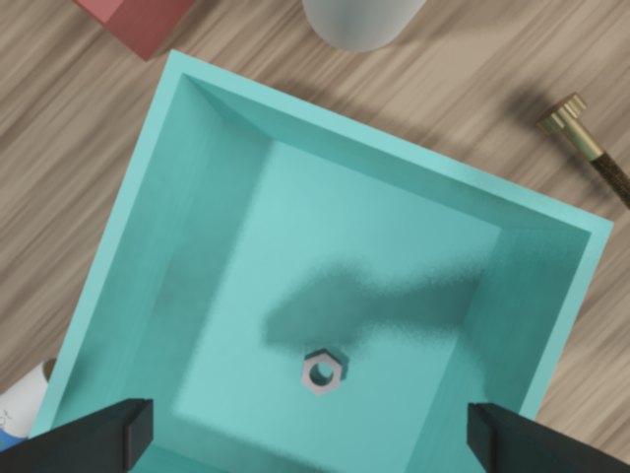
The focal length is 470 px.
Q: whats the distance gripper tips -> the bolt
a) 1.01 metres b) 0.29 metres c) 0.54 metres d) 0.16 metres
A: d) 0.16 metres
Q: alignment move for the bin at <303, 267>?
a) left by 0.00 metres, up by 0.04 metres b) left by 0.00 metres, down by 0.04 metres
A: a) left by 0.00 metres, up by 0.04 metres
Q: Measure the sideways offset of the battery from the jaws.
a) right by 0.11 metres b) left by 0.11 metres
A: b) left by 0.11 metres
Q: Before grasping the spot at <583, 382>, should you move the gripper right?
a) No b) Yes
A: b) Yes
Q: Do I correct left or right to get aligned with the spot at <501, 220>?
a) left b) right
A: b) right
